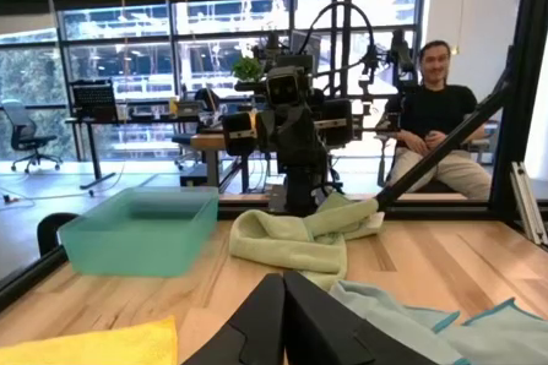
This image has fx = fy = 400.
Input: Tell me the gap between the fingertips and the light blue towel seen at (504,338).
Output: 372 millimetres
